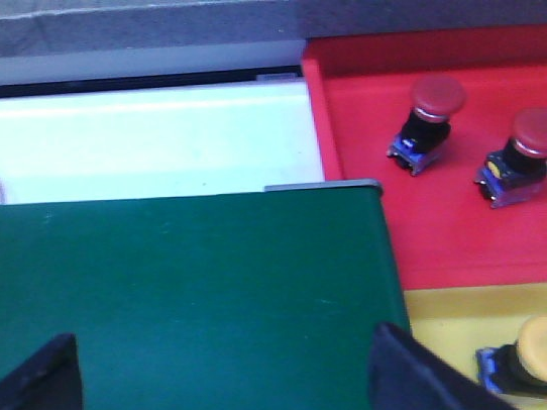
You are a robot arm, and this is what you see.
Distance from the claw tips to the yellow mushroom-capped pushbutton at pixel <532, 337> is estimated at 22.4 cm.
Distance from the fingertips to the red tray at pixel <451, 241>: 31.1 cm.
The three-part move needed to put the fingertips on the red button at pixel <436, 93> is 15.1 cm right, 3.9 cm up and 26.4 cm forward.
